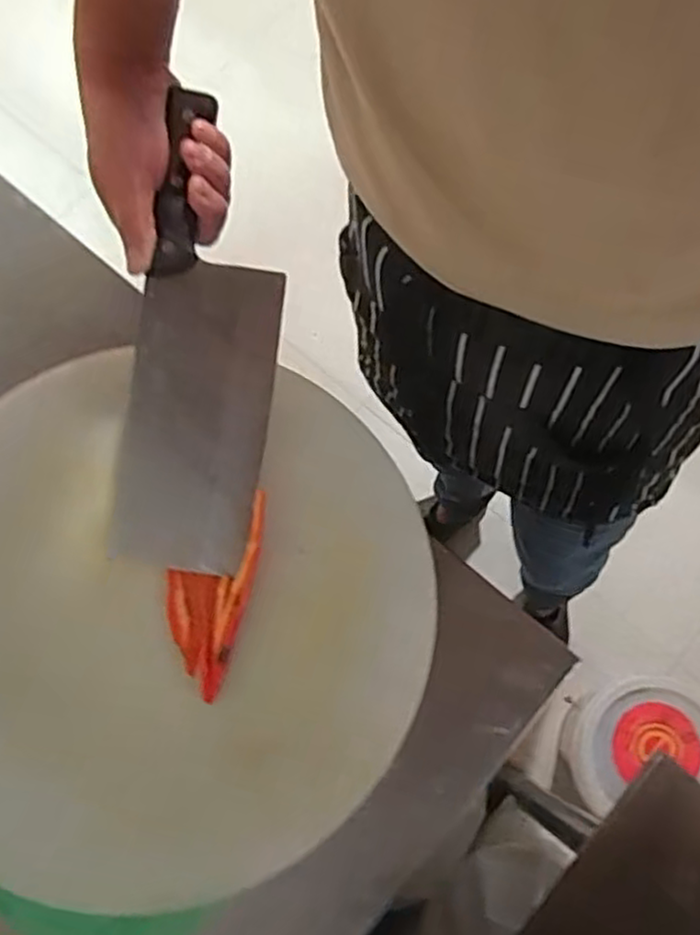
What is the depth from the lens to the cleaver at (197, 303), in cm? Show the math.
Edge pixels: (212, 98), (149, 565)
Physical size parallel to the image plane ≈ 31.4 cm
Size in the image = sqrt((212 - 149)^2 + (565 - 98)^2) = 471 px
Focal length ≈ 700 px
Depth = focal length * physical size / size in the image = 700 * 31.4 / 471 = 46.7 cm
